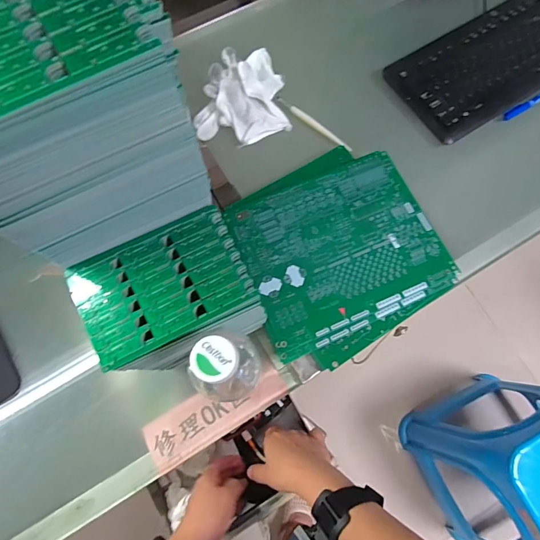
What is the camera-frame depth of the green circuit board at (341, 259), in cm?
50.0
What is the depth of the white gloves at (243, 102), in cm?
57.3
